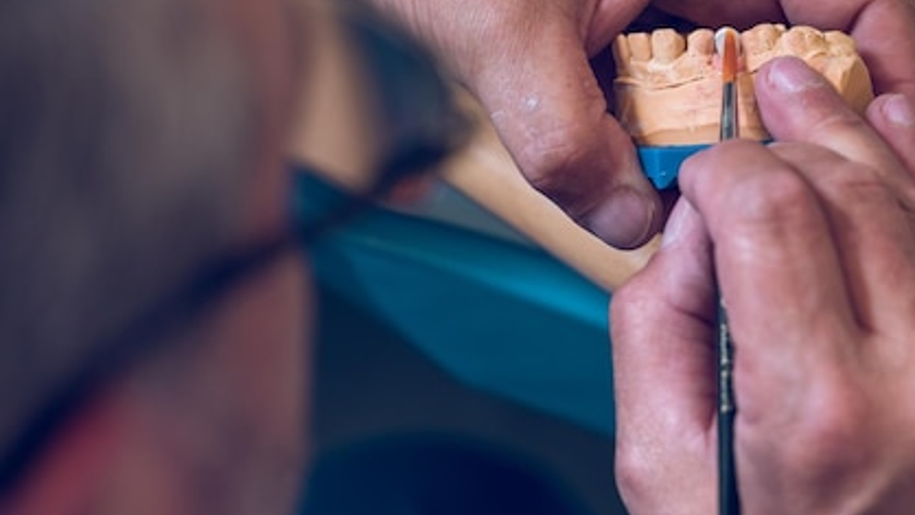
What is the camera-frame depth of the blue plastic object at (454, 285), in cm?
55.2
